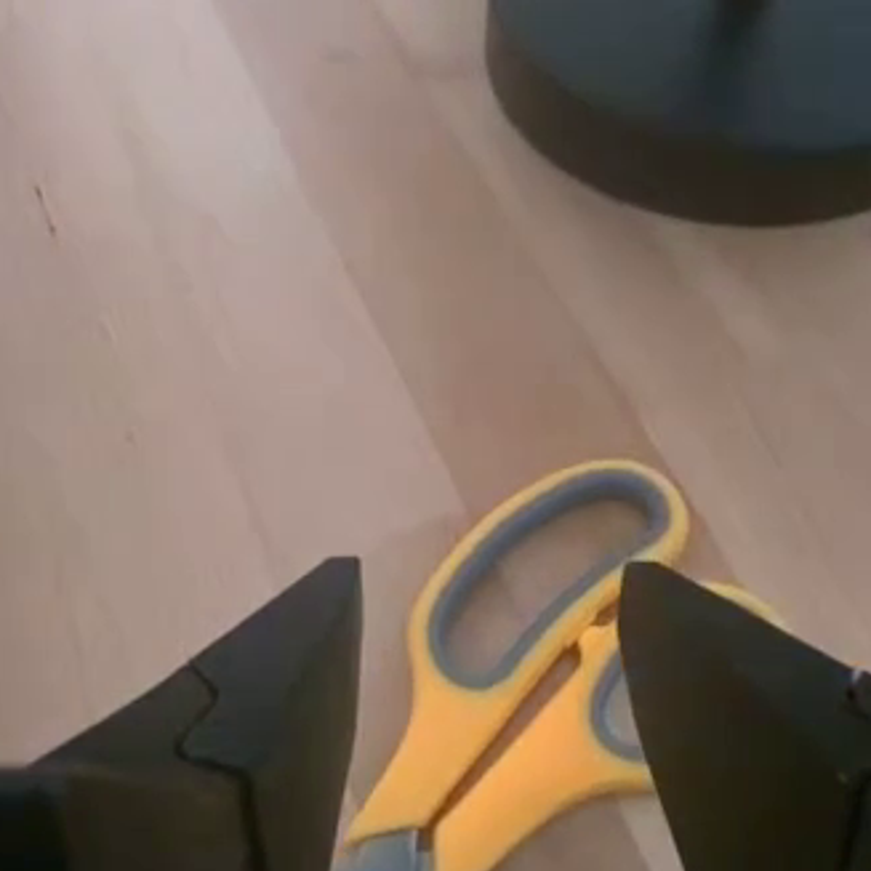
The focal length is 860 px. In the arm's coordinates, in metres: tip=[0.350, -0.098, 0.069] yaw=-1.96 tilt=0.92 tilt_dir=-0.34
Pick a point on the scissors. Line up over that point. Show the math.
Scissors: at (422, 843)
Spot straight below the gripper: (485, 752)
Offset right in the image ≈ -0.013 m
Offset up in the image ≈ -0.016 m
Image right, in the arm's axes = (cos(yaw), sin(yaw)) = (cos(-1.96), sin(-1.96)) = (-0.379, -0.925)
Image up, in the arm's axes = (-sin(yaw), cos(yaw)) = (0.925, -0.379)
Move = offset right * image right + offset up * image up = -0.013 * (-0.379, -0.925) + (-0.016) * (0.925, -0.379) = (-0.010, 0.018) m
New position = tip + move = (0.350, -0.098) + (-0.010, 0.018) = (0.340, -0.080) m
Length of the move = sqrt((-0.010)^2 + 0.018^2) = 0.021 m
Already lined up (within 0.02 m)? 0.021 >= 0.02, so no
